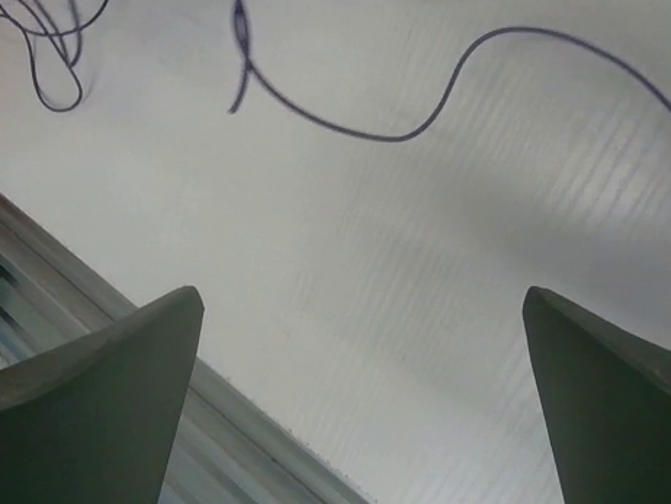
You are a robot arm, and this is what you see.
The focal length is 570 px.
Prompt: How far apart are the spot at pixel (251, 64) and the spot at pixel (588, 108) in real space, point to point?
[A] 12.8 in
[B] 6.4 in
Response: B

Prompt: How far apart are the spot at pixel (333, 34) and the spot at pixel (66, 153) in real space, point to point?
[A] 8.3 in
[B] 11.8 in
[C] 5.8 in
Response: A

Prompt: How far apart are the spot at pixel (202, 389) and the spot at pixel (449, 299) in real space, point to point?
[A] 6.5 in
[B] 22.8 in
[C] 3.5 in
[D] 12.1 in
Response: A

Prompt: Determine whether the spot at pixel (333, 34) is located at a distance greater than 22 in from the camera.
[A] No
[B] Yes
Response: A

